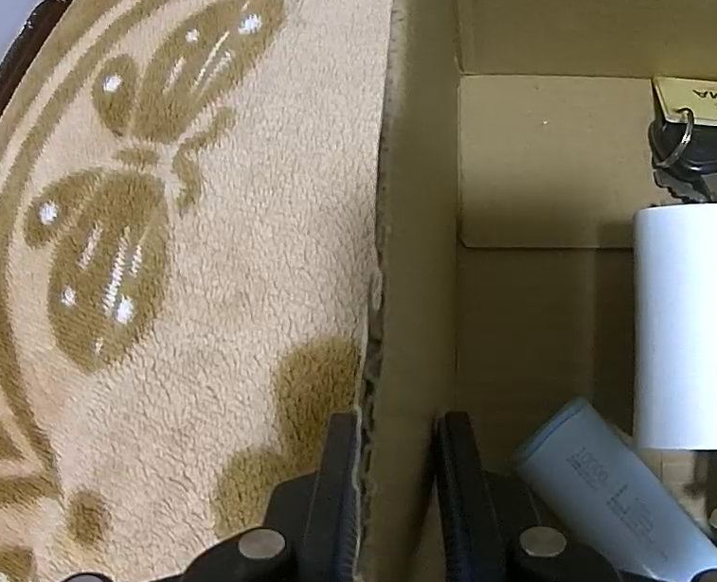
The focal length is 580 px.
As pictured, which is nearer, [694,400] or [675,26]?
[694,400]

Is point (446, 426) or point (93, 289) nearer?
point (446, 426)

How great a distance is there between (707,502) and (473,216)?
12.1 cm

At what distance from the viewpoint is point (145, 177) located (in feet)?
0.825

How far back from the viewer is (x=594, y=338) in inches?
6.77

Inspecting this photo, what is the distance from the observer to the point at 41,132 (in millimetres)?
289

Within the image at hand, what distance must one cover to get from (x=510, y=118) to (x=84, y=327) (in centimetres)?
19.7

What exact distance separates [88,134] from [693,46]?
279 mm

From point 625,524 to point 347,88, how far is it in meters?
0.187

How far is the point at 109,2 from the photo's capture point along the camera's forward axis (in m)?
0.310

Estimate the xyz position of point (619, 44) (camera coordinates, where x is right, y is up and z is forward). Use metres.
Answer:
(0.088, 0.085, 0.173)

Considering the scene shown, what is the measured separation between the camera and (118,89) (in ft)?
0.909

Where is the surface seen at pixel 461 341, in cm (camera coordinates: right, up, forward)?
(3.2, -1.6, 18.2)

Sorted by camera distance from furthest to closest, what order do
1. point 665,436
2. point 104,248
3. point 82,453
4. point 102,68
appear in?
point 102,68, point 104,248, point 82,453, point 665,436

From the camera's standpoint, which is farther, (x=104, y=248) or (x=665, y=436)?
(x=104, y=248)

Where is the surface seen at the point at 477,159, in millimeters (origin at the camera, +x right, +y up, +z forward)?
(41, 45, 196)

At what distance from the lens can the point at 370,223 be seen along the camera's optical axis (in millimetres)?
208

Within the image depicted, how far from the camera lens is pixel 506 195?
7.49 inches

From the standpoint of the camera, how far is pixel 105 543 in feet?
0.680

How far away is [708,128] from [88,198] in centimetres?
26.7

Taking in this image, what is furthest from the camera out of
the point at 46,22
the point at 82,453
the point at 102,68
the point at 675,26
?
the point at 46,22

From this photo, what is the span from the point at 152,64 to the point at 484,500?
271 mm

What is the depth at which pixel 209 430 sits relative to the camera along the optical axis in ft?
0.674
